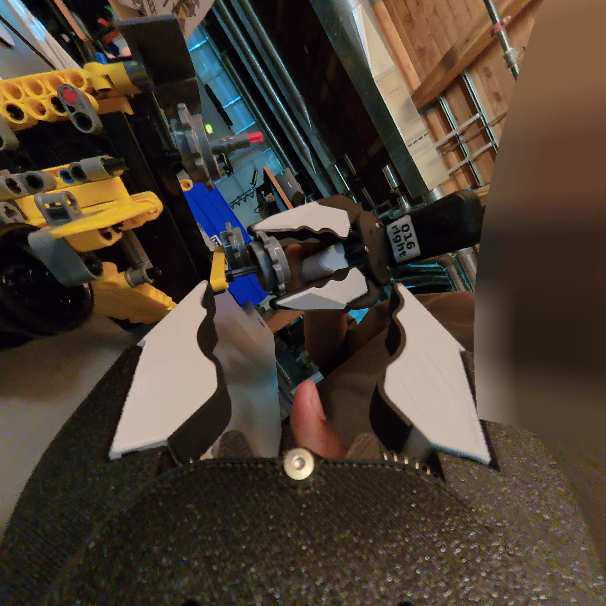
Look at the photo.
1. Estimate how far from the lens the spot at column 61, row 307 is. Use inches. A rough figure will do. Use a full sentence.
From the lens, the spot at column 61, row 307 is about 3 in away.
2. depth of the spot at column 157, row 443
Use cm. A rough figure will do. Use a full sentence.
The camera sees the spot at column 157, row 443 at a depth of 6 cm.
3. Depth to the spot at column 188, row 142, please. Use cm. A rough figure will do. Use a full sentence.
Measured from the camera, the spot at column 188, row 142 is 12 cm away.
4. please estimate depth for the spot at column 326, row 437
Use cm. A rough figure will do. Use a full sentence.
The estimated depth of the spot at column 326, row 437 from the camera is 18 cm.
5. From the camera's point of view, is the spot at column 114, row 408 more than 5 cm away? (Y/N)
Y
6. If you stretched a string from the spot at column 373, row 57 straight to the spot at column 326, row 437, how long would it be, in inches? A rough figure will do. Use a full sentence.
The 3D distance between the spot at column 373, row 57 and the spot at column 326, row 437 comes to 126 in.
